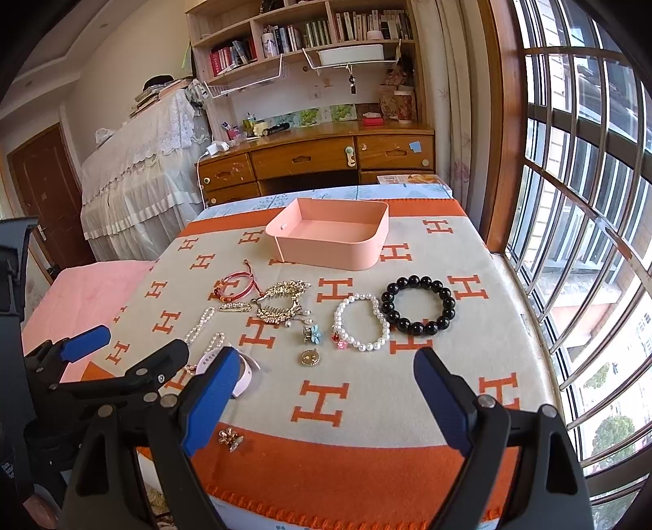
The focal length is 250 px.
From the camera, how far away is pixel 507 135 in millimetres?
538

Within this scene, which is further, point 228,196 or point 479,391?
point 228,196

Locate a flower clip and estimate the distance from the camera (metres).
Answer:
[312, 334], 0.262 metres

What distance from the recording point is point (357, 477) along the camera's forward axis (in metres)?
0.16

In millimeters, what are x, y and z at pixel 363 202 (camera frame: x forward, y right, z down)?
(403, 61, -132)

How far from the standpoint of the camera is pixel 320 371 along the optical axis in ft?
0.79

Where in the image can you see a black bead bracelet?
(417, 303)

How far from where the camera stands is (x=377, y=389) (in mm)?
216

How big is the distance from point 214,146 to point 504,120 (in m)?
1.33

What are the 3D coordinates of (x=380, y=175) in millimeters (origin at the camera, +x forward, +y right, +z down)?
(1009, 235, -465)

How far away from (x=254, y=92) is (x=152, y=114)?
26.72 inches

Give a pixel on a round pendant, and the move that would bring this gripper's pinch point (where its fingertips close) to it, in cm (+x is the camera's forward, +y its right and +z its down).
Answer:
[311,358], offset (12.1, -1.7, 4.3)

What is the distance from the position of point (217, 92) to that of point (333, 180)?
915 millimetres

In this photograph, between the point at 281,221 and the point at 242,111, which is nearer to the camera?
the point at 281,221

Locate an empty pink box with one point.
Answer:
[330,234]

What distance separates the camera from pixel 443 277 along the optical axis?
0.31 metres

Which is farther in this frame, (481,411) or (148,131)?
(148,131)

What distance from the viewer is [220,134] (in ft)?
4.04

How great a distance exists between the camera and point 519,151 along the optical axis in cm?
55.5

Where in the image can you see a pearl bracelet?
[360, 324]

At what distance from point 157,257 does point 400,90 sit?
1.82 metres

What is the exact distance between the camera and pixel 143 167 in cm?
109.3
